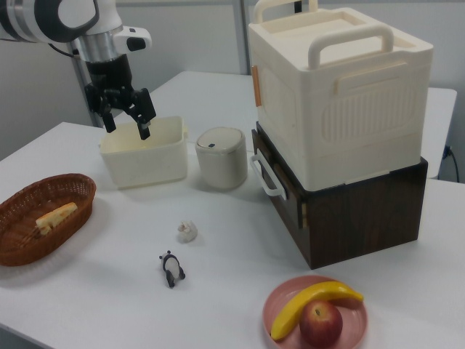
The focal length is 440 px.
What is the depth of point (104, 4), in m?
0.729
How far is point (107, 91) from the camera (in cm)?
84.2
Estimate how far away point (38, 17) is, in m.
0.641
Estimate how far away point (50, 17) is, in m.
0.645
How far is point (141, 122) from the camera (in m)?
0.843
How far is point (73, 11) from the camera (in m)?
0.665
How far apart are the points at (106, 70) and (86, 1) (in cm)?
13.2
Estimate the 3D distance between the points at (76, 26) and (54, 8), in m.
0.041
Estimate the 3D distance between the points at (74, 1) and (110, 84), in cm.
16.9
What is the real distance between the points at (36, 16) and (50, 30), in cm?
2.6
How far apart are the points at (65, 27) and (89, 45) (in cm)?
9.0
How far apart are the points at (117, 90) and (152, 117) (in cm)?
8.1
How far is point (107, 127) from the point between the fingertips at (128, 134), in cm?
4.7
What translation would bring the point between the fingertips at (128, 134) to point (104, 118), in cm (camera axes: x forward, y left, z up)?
-0.6, 4.7, 3.0
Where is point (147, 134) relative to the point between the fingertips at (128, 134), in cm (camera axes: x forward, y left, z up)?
-3.4, -4.5, -0.5
